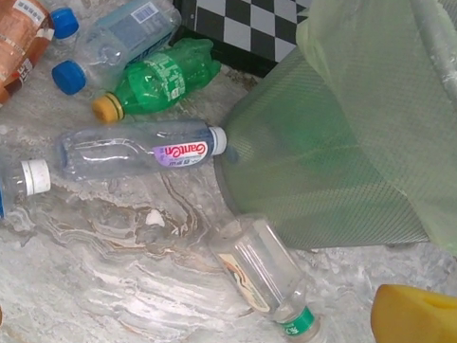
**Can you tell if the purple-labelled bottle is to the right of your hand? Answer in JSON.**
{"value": false}

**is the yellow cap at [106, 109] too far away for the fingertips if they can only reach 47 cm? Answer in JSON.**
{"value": false}

